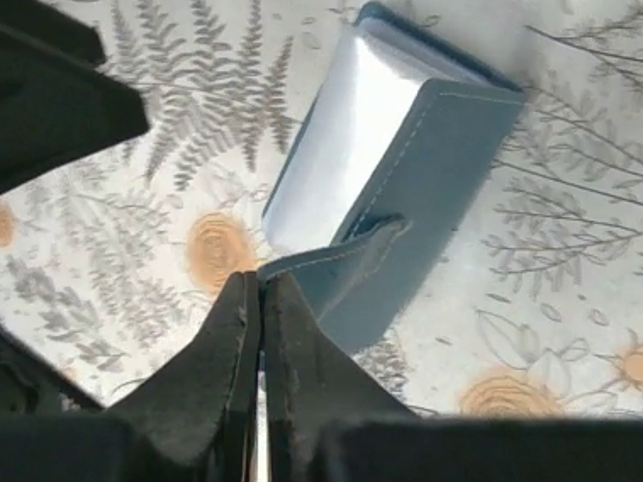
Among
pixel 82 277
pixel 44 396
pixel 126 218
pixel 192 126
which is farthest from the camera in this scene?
pixel 44 396

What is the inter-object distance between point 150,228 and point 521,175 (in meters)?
0.188

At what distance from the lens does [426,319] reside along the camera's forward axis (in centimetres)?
29.0

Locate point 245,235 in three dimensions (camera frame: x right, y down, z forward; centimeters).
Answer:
(-3.5, -0.3, 33.2)

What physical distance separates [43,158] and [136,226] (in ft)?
0.612

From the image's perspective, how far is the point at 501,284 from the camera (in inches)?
10.70

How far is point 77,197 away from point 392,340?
0.197 metres

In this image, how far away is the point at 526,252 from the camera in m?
0.266

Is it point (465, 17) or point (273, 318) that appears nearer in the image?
point (273, 318)

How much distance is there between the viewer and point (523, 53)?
0.839ft

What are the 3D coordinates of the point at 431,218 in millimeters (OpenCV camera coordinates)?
(37, -8, 256)

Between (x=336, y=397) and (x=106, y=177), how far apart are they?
0.319 metres

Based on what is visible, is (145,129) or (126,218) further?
(126,218)

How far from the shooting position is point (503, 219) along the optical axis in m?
0.268

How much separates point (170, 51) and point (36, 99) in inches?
6.79

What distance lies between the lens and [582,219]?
254 mm

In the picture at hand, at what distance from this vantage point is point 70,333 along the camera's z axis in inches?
16.17

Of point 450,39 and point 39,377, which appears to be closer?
point 450,39

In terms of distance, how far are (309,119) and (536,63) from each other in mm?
85

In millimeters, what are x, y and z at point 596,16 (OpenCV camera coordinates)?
(89, -74, 242)

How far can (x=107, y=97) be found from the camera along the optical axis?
18.9cm

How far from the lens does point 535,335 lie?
26.8cm

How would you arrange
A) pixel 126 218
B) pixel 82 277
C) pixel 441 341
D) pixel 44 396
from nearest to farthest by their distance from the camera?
pixel 441 341, pixel 126 218, pixel 82 277, pixel 44 396
